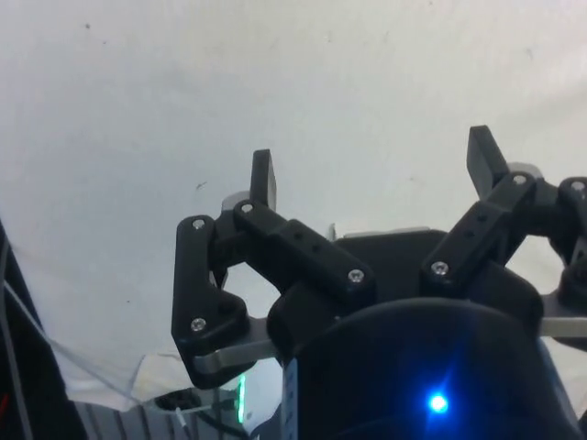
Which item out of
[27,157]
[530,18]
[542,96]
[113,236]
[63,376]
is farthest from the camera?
[63,376]

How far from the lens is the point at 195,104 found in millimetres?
540

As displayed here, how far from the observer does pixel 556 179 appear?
592 mm

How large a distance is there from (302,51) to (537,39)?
0.208 m

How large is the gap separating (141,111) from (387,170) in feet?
0.840

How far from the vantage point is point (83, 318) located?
745 mm

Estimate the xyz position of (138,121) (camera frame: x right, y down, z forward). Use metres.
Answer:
(-0.156, -0.107, 0.553)

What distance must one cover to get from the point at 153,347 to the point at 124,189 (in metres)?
0.275

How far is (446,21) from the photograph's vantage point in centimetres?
48.8

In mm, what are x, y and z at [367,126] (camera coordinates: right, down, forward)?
(71, -102, 555)

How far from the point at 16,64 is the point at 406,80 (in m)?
0.360

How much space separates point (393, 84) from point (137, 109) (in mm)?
247

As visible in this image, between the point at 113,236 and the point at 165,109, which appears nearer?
the point at 165,109

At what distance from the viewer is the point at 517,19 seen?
0.486 meters

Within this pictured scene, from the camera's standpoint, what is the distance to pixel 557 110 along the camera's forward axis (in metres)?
0.541

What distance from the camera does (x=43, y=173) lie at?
0.594 metres

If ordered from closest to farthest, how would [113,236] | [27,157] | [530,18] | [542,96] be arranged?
[530,18]
[542,96]
[27,157]
[113,236]

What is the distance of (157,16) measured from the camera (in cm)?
48.7

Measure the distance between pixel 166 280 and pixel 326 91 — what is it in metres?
0.321

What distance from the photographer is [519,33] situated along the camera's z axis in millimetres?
494

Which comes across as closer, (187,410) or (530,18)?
(530,18)

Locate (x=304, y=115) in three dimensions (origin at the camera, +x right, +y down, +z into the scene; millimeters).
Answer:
(8, -112, 548)

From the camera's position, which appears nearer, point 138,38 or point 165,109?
point 138,38
